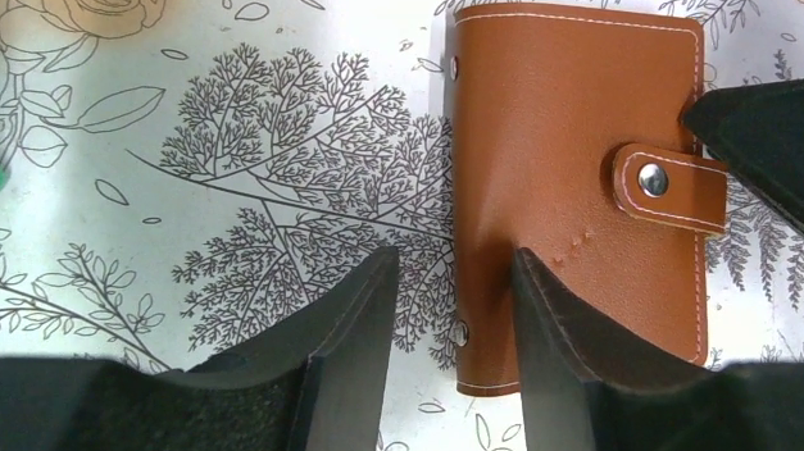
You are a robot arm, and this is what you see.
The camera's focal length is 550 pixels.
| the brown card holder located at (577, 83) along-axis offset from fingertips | 40 mm |
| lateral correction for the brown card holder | right |
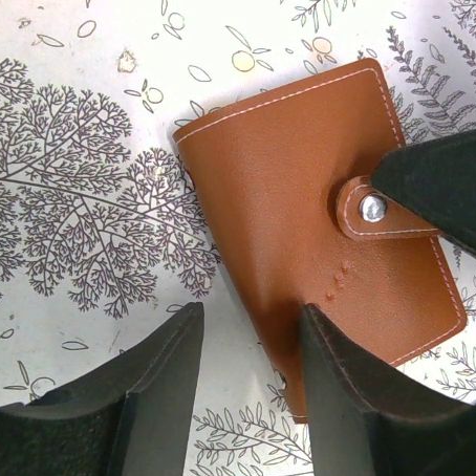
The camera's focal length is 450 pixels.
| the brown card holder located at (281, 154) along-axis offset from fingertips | 37 mm |
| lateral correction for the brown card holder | right |
